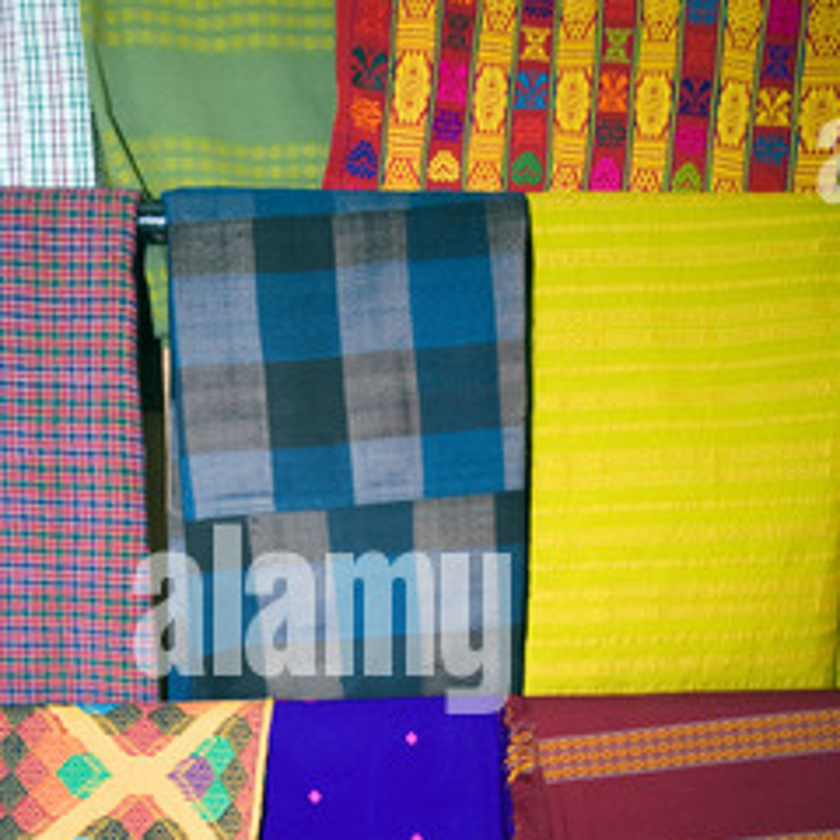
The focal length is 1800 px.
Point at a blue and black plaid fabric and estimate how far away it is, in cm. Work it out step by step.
Pixel: (348, 439)
Edges: (344, 194), (355, 694)
Apparent size = √((355 - 344)² + (694 - 194)²) = 500 px
Physical size ≈ 64.0 cm
Depth = focal length · physical size / apparent size = 1800 · 64.0 / 500 = 230.4 cm
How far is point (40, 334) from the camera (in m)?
2.292
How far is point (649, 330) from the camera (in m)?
2.292
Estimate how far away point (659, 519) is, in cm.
230.0
